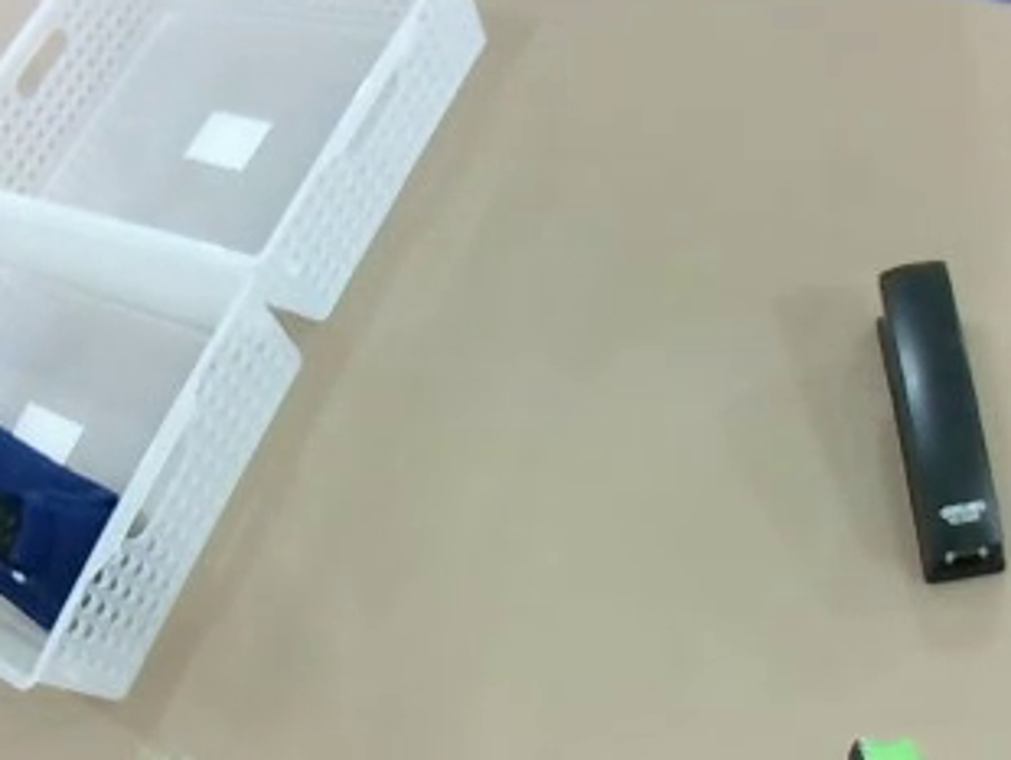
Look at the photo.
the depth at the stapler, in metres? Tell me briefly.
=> Its depth is about 0.421 metres.
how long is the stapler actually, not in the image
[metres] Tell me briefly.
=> I'd guess 0.121 metres.
